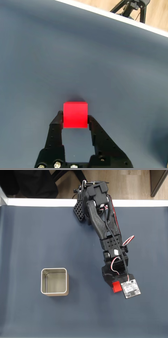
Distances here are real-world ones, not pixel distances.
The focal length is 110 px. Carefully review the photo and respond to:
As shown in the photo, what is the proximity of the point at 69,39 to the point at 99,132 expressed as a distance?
13.8cm

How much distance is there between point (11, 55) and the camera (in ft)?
0.54

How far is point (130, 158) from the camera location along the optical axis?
0.15m

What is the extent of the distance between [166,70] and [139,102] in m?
0.07

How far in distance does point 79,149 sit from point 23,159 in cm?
8.3

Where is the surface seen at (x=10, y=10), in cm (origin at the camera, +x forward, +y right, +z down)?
(16.9, -11.3, -11.4)

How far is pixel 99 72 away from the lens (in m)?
0.17

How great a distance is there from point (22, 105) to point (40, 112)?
1.12 inches

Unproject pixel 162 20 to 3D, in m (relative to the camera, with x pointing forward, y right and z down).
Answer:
(0.778, 0.531, -0.426)

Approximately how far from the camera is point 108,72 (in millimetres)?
169

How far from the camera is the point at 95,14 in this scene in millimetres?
174

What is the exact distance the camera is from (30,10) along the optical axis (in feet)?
0.56

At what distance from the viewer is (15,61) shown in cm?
16.3

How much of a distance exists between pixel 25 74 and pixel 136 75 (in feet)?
0.55

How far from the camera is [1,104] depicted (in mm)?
154

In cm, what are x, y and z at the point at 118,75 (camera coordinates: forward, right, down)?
(16.9, 5.2, -1.3)

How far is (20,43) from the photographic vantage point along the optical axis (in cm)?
16.6

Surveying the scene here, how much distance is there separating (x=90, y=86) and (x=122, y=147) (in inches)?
3.95
